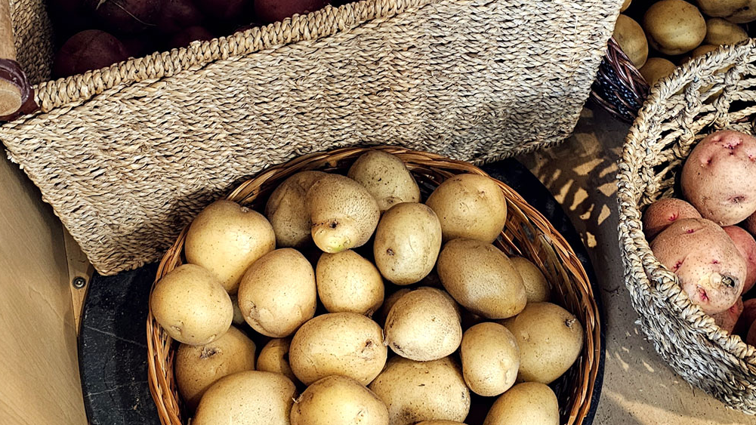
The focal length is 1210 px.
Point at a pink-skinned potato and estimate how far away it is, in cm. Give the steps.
Location: (726, 177)
Edges: (704, 217), (750, 134)
Size in pixels = √((750 - 704)² + (217 - 134)²) = 95 px
Physical size ≈ 6.8 cm
Distance from the camera = focal length · physical size / size in pixels = 1210 · 6.8 / 95 = 86.6 cm
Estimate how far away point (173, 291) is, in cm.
80.5
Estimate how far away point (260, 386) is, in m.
0.80
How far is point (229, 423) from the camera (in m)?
0.79
